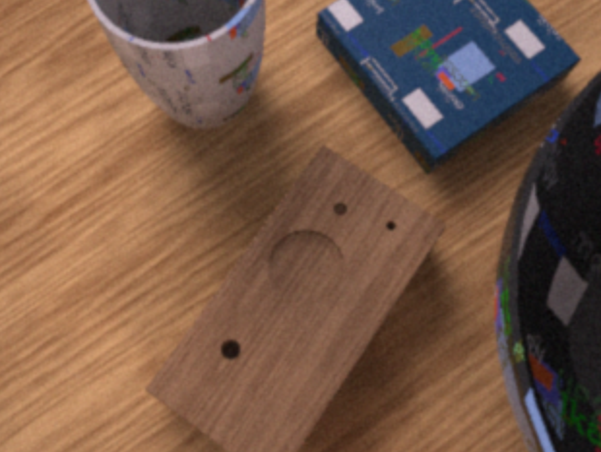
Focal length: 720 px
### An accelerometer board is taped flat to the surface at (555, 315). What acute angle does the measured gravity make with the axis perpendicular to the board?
45 degrees

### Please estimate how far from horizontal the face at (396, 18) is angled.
0 degrees

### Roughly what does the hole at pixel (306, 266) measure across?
0.03 m

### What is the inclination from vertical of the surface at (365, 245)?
90 degrees

